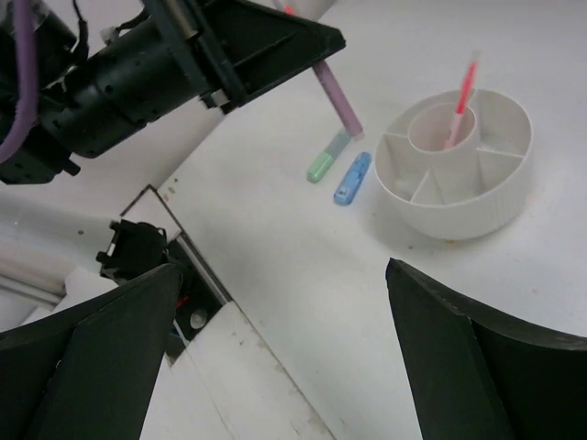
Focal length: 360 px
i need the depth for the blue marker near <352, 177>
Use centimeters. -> 50.0
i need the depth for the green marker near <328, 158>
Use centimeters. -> 54.5
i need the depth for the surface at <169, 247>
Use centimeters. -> 64.5
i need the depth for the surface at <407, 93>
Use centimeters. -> 54.6
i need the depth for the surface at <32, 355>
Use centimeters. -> 6.7
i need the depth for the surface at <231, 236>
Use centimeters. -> 58.5
